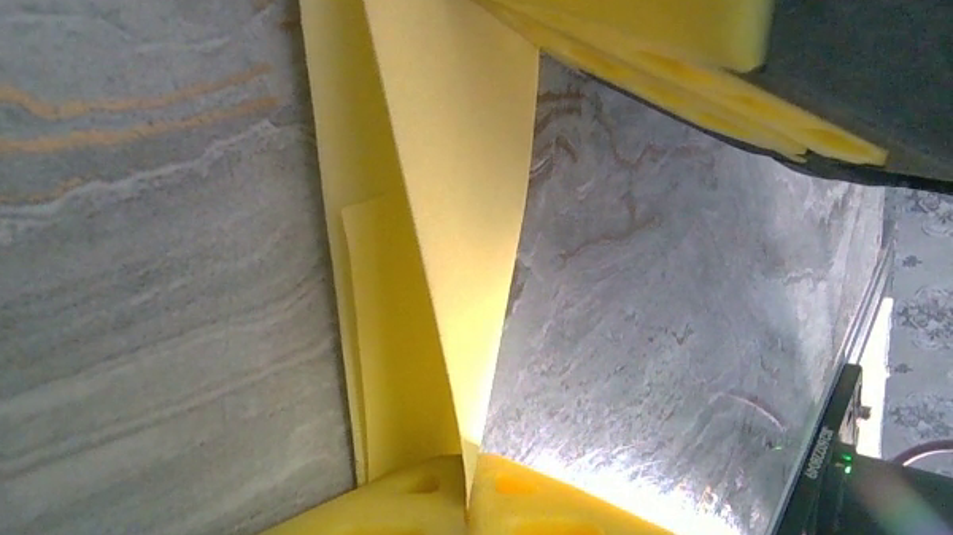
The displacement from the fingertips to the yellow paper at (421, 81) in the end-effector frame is 0.006 m left, 0.057 m up and 0.016 m forward.
